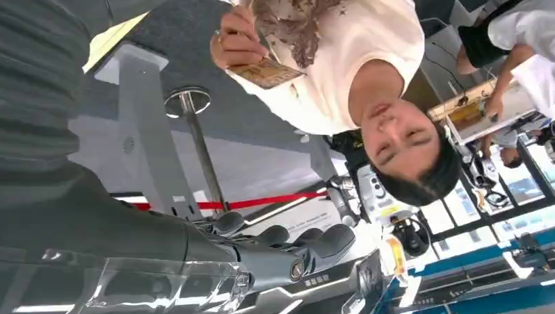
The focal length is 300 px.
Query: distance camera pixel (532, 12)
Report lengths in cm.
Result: The depth is 136.8 centimetres.
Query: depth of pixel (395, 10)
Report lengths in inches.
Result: Around 28.7 inches.
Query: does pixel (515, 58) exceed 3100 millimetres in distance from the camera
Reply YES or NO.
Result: NO.
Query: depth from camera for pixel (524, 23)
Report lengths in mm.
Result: Roughly 1398 millimetres.
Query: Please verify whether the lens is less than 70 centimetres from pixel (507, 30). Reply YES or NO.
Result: NO.
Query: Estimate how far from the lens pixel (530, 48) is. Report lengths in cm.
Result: Close to 140.1 centimetres.
